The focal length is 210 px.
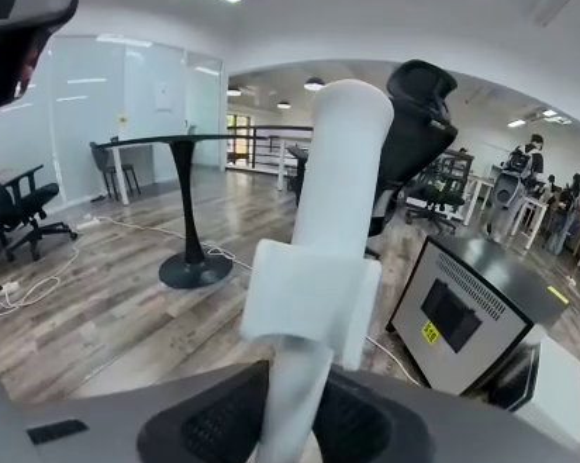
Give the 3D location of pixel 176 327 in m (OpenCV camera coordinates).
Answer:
(-0.464, 0.377, 0.750)

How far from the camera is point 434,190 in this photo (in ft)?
6.620

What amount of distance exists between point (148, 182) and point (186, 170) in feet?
9.423

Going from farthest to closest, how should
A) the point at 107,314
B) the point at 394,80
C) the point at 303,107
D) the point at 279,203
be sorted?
1. the point at 303,107
2. the point at 279,203
3. the point at 107,314
4. the point at 394,80

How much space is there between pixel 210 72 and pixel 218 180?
7.597 feet

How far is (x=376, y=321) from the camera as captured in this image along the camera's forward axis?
0.866 metres

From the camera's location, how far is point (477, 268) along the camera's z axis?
44.3 cm

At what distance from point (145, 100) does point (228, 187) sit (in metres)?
1.980

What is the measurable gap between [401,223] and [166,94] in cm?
396.0

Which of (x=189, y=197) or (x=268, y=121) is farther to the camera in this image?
(x=268, y=121)

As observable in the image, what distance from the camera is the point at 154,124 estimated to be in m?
2.995

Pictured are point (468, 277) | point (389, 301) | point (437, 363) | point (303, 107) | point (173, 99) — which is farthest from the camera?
point (303, 107)

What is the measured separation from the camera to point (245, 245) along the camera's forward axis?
1437 millimetres

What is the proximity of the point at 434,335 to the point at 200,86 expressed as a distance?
192.26 inches

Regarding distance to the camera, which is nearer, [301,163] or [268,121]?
[301,163]

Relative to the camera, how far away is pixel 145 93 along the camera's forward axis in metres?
2.677

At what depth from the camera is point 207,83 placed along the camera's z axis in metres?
3.683

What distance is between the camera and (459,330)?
448 millimetres

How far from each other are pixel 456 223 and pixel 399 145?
2599mm

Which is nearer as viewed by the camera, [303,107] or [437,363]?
[437,363]

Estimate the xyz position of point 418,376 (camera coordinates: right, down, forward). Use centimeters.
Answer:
(48.1, 52.2, 60.1)

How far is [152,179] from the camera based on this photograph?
3.151 m

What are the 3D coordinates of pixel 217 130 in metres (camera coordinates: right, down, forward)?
(-1.499, -2.141, 4.207)
